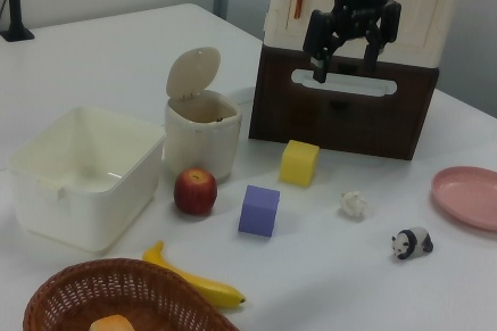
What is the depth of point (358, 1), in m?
0.916
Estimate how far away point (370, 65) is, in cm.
102.7
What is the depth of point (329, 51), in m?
0.959
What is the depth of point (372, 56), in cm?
101.9
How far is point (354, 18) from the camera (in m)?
0.950
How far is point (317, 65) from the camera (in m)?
0.977
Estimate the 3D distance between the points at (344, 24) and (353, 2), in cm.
3.6
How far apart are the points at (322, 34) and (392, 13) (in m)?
0.124
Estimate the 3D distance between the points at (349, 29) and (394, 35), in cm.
9.6
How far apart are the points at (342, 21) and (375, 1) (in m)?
0.050
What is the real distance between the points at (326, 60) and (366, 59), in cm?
9.4
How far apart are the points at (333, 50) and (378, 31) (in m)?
0.073
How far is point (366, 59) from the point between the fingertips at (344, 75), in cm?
4.7
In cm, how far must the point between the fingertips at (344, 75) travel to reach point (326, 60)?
6.0
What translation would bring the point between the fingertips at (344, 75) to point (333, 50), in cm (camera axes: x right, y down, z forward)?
-2.5, -2.7, -5.5
